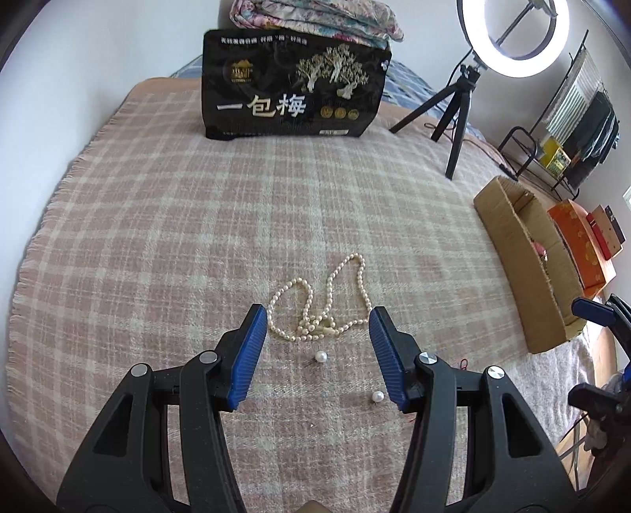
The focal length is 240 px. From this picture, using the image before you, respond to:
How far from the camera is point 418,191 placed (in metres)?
0.301

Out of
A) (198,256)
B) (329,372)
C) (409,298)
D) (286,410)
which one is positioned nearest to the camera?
(286,410)

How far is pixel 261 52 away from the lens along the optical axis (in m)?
0.199

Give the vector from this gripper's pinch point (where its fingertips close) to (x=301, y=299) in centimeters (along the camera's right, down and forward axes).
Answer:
(-1.1, 0.4, 5.4)

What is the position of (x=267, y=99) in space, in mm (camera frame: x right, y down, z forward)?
(-59, -180, 249)

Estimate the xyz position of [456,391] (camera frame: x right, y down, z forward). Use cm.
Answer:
(4.3, 4.4, 5.7)

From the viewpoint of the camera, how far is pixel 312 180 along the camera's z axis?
260 millimetres

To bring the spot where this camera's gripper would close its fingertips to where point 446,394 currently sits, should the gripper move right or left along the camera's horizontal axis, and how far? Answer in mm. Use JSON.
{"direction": "right", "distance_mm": 39}

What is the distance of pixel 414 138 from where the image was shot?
0.404 m

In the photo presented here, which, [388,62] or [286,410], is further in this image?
[388,62]

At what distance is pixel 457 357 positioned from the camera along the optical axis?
18.4 centimetres

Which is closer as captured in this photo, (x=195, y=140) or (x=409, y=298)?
(x=409, y=298)

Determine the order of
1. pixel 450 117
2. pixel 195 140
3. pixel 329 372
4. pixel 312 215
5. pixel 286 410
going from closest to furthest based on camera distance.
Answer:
pixel 286 410 < pixel 329 372 < pixel 312 215 < pixel 195 140 < pixel 450 117

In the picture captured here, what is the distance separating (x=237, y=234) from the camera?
202mm

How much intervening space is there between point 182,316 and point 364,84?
13.16 inches

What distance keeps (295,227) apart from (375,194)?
0.111 metres

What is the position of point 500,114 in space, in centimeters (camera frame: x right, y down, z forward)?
(163.4, -119.3, 143.4)

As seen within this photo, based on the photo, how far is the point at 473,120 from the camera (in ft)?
5.087

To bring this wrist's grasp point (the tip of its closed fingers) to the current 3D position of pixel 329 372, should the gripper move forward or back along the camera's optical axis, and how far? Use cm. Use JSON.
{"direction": "forward", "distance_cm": 2.9}

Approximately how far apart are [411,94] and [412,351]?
88.7cm

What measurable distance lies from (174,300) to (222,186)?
123 millimetres

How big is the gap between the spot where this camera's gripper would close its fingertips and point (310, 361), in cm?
5.5

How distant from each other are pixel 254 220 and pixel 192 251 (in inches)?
2.48

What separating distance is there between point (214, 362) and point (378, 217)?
222 millimetres

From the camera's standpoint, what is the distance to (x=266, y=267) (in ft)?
0.629

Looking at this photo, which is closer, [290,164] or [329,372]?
[329,372]

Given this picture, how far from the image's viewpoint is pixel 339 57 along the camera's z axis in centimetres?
22.7
